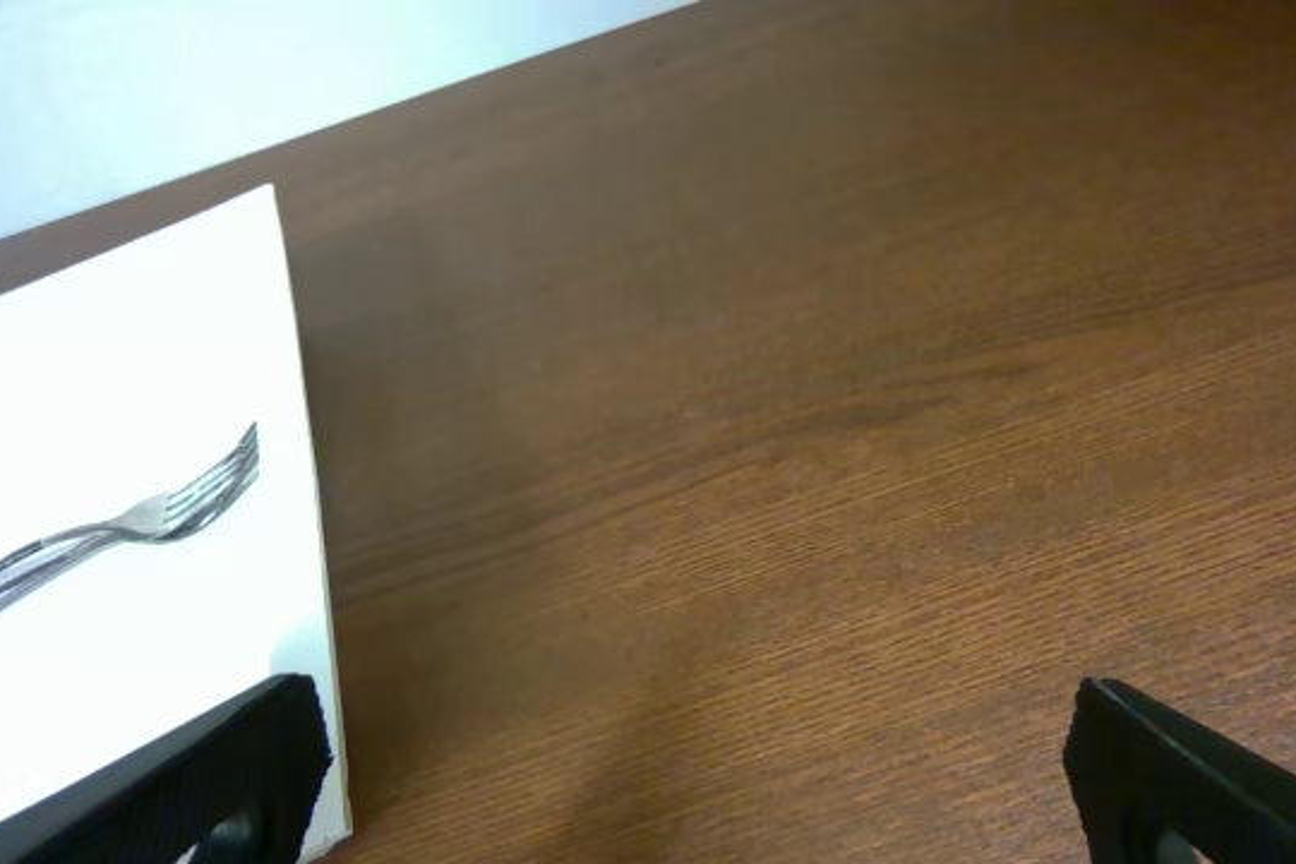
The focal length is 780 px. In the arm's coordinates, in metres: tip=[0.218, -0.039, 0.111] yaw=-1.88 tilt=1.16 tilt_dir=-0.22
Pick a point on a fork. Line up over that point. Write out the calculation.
Fork: pixel (169, 517)
Spot straight below the gripper: below the picture
Error right in the picture ~ -0.240 m
Error up in the picture ~ 0.142 m
Picture right, in the arm's axes = (cos(yaw), sin(yaw)) = (cos(-1.88), sin(-1.88)) = (-0.304, -0.953)
Picture up, in the arm's axes = (-sin(yaw), cos(yaw)) = (0.953, -0.304)
Move = error right * picture right + error up * picture up = -0.240 * (-0.304, -0.953) + 0.142 * (0.953, -0.304) = (0.208, 0.186) m
Target = tip + move = (0.218, -0.039) + (0.208, 0.186) = (0.426, 0.147) m
Length of the move = sqrt(0.208**2 + 0.186**2) = 0.279 m
Lined up before the move (within 0.02 m)? 0.279 >= 0.02, so no
